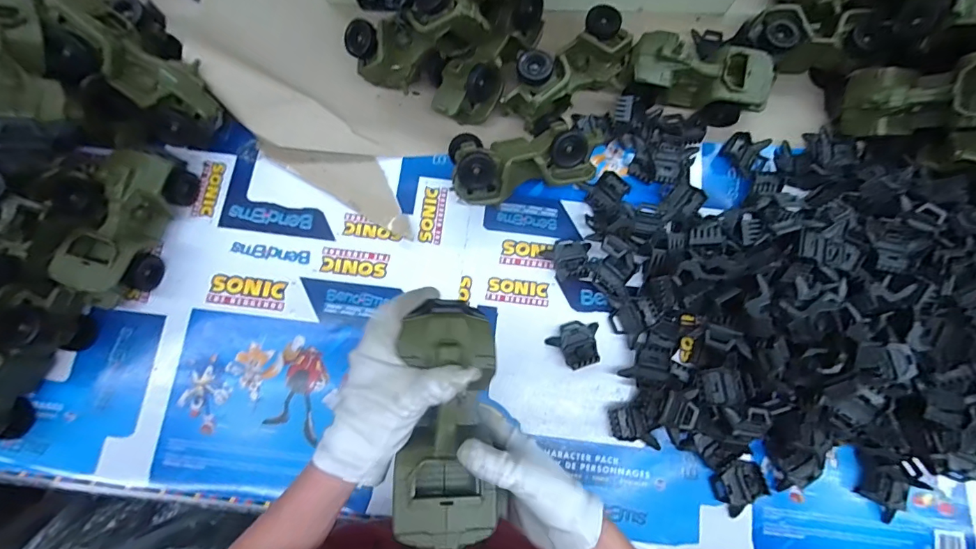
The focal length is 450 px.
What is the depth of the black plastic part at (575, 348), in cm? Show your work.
Edges: (544, 342), (596, 342)
Actual span ~ 6.4 cm
Span in pixels = 596 - 544 = 52 px
Distance from the camera = focal length * actual span / span in pixels = 450 * 6.4 / 52 = 55.4 cm
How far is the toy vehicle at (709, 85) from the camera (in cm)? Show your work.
Edges: (630, 59), (768, 96)
Actual span ~ 19.0 cm
Span in pixels = sqrt((768 - 630)**2 + (96 - 59)**2) = 143 px
Distance from the camera = focal length * actual span / span in pixels = 450 * 19.0 / 143 = 59.8 cm
